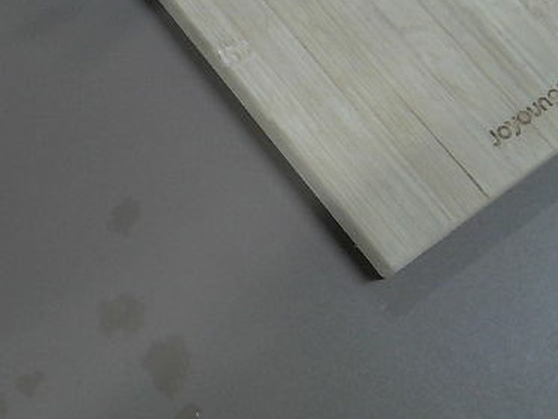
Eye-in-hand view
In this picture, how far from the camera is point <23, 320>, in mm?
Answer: Roughly 339 millimeters
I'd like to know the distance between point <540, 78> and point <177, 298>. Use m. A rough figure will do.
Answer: Roughly 0.22 meters
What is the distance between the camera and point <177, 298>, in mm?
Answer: Roughly 348 millimeters
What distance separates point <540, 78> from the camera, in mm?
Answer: Roughly 382 millimeters
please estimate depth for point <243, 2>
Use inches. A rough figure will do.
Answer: Roughly 15 inches
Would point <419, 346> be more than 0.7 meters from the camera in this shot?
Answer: Nope
